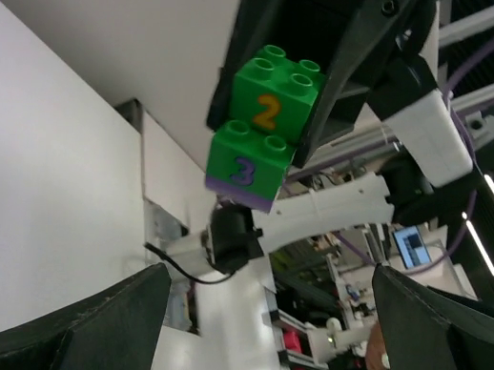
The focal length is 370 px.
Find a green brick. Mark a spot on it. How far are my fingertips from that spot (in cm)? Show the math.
Where the fingertips would meet: pixel (268, 272), depth ~ 14.9 cm
Green brick: pixel (277, 89), depth ~ 14.3 cm
Ahead = object depth - fingertip depth = 14.3 - 14.9 = -0.6 cm
Right of the fingertips ~ 0.3 cm
Down from the fingertips ~ -7.1 cm
Distance = sqrt(ahead**2 + right**2 + down**2) = sqrt((-0.6)**2 + 0.3**2 + (-7.1)**2) = 7.1 cm
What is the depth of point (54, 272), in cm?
37.9
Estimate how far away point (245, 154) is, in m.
0.144
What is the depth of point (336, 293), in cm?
292.5
